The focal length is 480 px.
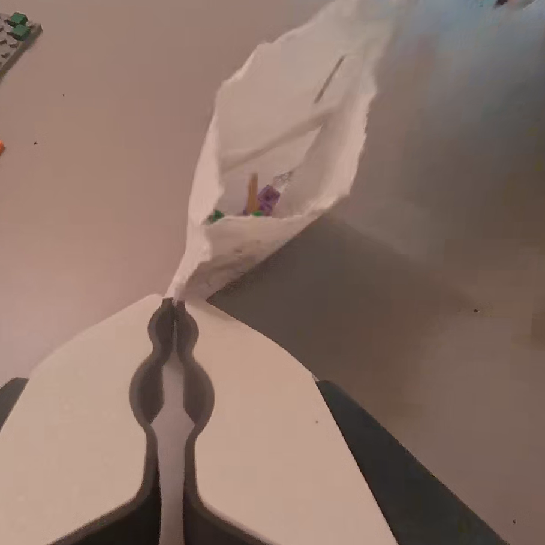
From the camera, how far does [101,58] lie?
26.2 centimetres

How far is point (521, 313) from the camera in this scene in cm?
20.1

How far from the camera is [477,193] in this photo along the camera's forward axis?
0.229 metres

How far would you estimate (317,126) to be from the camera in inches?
5.32

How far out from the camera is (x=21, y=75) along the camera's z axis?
252 millimetres

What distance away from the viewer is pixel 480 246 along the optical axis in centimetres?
21.5

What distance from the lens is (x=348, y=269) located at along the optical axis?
20.5 centimetres

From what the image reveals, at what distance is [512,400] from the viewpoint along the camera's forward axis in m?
0.182
